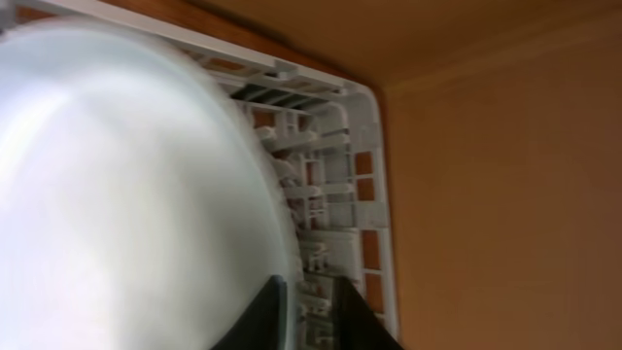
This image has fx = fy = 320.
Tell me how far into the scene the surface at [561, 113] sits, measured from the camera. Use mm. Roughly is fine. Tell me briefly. Roughly 400 millimetres.
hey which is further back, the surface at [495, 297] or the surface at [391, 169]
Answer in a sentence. I think the surface at [391, 169].
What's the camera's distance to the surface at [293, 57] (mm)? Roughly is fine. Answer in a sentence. I'd say 425 millimetres.
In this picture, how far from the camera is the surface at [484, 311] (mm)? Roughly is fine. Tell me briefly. Looks like 452 millimetres.
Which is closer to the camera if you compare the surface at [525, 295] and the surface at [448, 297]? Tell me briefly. Closer: the surface at [525, 295]
